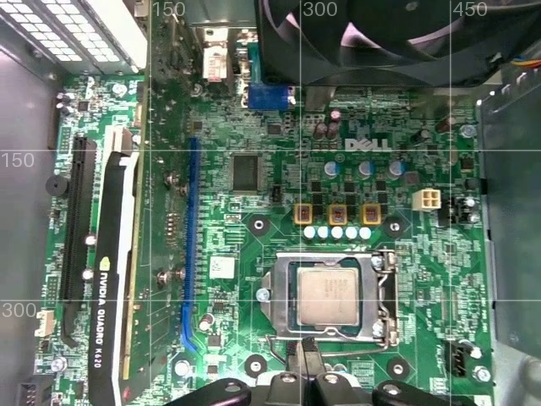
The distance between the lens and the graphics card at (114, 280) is 11.3 centimeters.
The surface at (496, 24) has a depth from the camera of 11.5 centimeters.
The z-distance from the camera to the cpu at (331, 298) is 17.5 centimeters.
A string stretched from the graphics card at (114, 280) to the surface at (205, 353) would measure 8.5 centimeters.
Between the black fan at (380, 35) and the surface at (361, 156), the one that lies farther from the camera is the surface at (361, 156).
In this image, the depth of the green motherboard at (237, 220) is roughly 18.6 centimeters.
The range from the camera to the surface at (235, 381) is 9.9 centimeters.
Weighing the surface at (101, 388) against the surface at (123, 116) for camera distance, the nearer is the surface at (101, 388).
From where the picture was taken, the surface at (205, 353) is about 17.7 centimeters away.
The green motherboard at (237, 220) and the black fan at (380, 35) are 11.4 centimeters apart.
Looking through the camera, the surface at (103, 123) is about 19.4 centimeters away.
